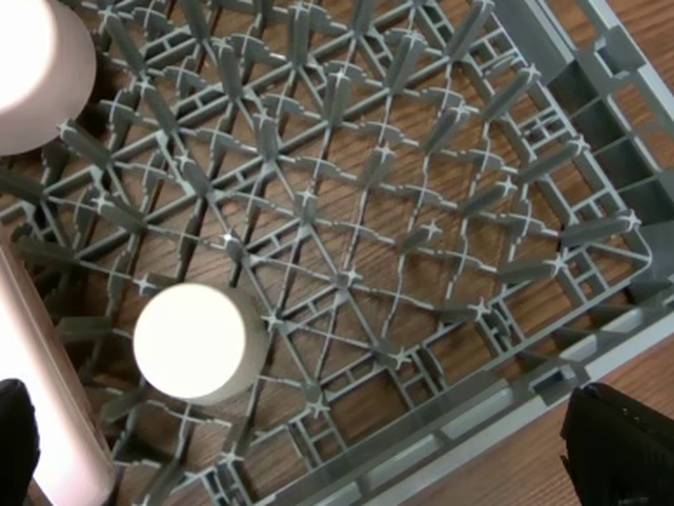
<question>Given the gripper's current pointing direction, how far ahead of the fingertips is the grey dish rack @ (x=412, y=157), in inches? Round it.</question>
<answer>approx. 13 inches</answer>
<question>For alignment with the grey dish rack, is a left correction of the hand required? Answer yes or no.</question>
<answer>no</answer>
